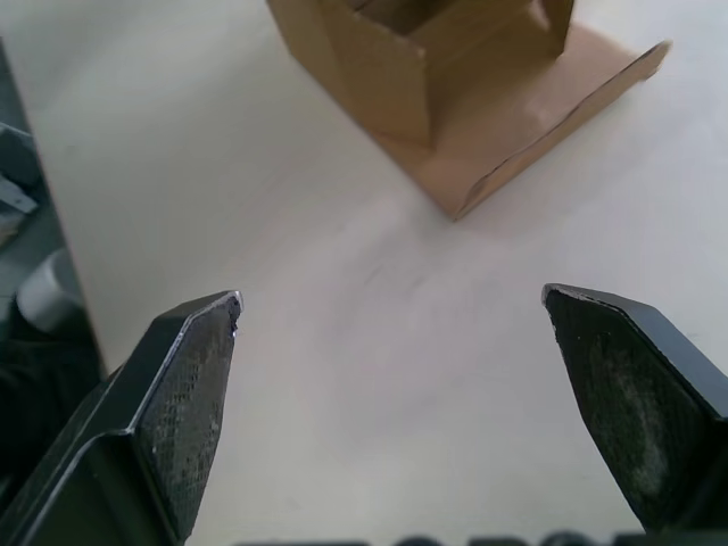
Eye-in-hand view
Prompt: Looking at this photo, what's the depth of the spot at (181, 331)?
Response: ~0.072 m

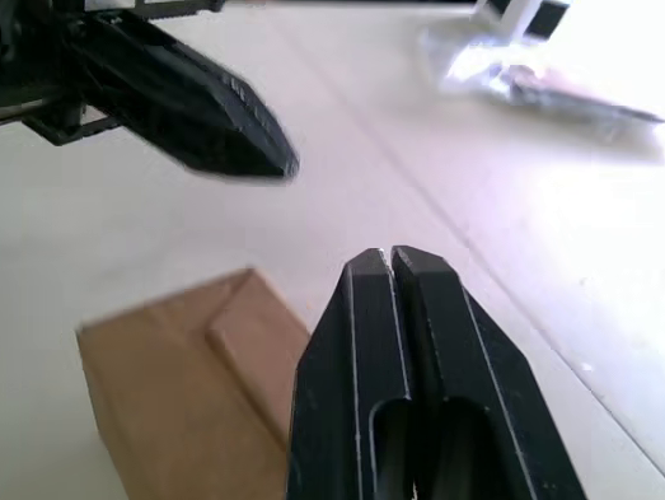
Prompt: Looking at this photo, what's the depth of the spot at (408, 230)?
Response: ~0.326 m

